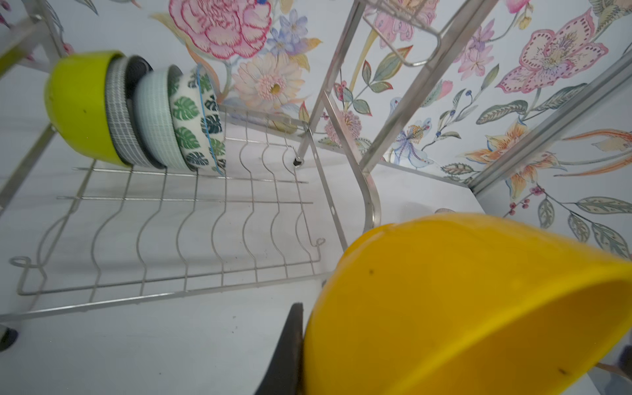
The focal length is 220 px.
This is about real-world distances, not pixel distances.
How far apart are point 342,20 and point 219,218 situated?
377mm

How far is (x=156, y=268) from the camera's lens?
254 millimetres

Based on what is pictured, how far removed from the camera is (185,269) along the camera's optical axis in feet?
0.864

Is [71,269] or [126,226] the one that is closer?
[71,269]

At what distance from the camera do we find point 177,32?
1.255ft

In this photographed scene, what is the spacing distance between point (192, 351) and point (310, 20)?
0.475 meters

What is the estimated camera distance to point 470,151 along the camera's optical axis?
2.015 feet

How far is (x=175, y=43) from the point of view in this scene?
0.393 meters

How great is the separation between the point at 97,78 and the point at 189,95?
0.233ft

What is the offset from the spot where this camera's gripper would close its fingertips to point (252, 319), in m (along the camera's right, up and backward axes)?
(-0.070, -0.087, -0.164)

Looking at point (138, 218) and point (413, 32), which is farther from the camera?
point (413, 32)

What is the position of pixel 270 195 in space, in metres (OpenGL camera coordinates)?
(-0.072, -0.005, -0.375)

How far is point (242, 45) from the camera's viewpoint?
404 mm

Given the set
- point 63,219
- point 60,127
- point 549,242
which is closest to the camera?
point 549,242

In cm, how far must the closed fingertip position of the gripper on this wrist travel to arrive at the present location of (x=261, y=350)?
19.5

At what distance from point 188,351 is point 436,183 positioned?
62.1 cm

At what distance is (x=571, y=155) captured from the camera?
51.0 centimetres

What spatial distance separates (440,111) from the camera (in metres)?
0.530

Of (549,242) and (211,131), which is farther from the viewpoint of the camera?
(211,131)

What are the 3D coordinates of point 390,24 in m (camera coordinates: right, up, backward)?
(0.141, 0.283, -0.400)

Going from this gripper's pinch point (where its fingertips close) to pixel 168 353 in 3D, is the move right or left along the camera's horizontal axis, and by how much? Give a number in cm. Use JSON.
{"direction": "left", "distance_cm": 14.0}

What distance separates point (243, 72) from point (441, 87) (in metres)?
0.424

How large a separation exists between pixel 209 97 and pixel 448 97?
19.71 inches

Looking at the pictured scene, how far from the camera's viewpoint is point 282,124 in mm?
521

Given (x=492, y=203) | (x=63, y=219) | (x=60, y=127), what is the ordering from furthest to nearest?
1. (x=492, y=203)
2. (x=63, y=219)
3. (x=60, y=127)

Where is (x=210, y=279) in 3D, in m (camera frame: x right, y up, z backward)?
(-0.123, -0.098, -0.267)

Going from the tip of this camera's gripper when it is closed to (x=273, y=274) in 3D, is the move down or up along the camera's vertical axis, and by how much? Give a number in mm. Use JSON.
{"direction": "down", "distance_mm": 52}
